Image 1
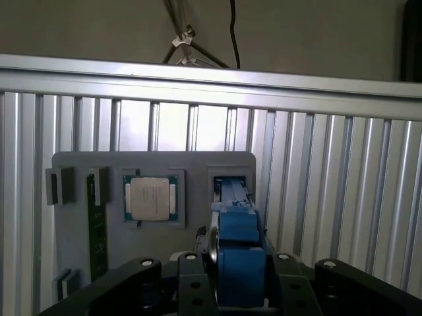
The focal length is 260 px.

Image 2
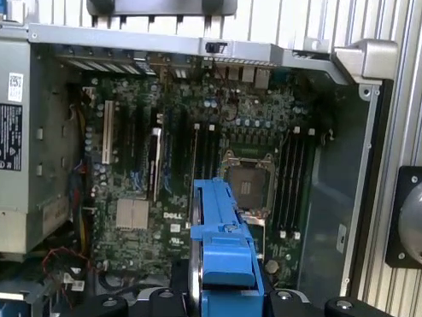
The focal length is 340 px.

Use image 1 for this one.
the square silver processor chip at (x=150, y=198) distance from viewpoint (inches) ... 10.0
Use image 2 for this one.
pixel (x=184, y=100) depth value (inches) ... 18.5
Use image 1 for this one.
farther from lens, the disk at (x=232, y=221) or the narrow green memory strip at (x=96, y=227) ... narrow green memory strip
